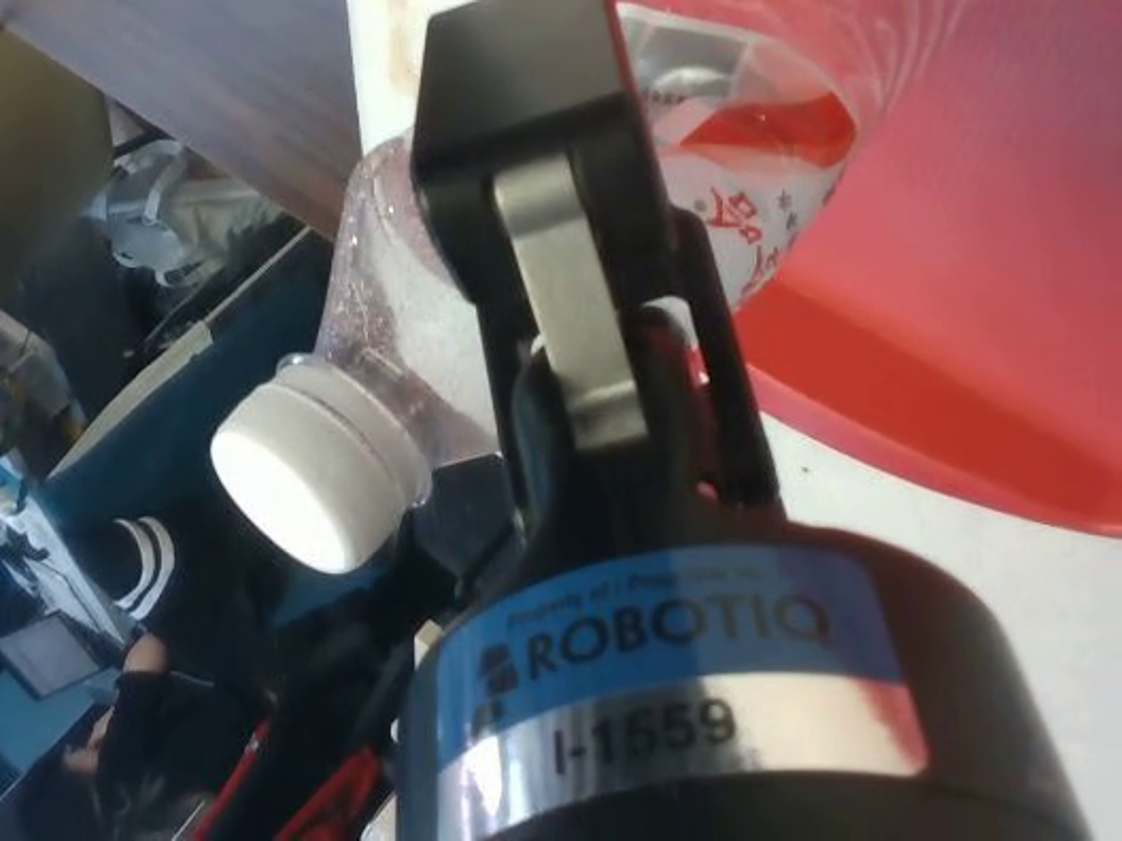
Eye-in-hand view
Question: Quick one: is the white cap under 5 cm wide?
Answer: Yes.

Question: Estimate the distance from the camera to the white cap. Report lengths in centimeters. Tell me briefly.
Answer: It's about 22.1 cm away.

